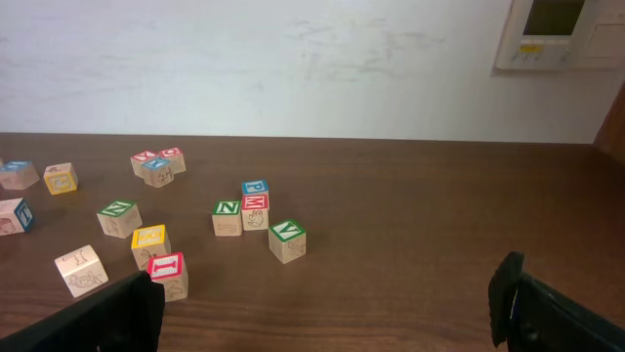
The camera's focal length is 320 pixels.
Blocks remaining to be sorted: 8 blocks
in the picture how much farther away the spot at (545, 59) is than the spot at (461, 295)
Approximately 9.7 in.

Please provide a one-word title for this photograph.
Blocks

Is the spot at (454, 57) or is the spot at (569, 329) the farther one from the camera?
The spot at (454, 57).

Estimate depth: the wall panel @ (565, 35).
Approximately 20.9 in.

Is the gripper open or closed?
The gripper is open.

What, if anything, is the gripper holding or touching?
Nothing

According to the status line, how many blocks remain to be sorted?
8 blocks

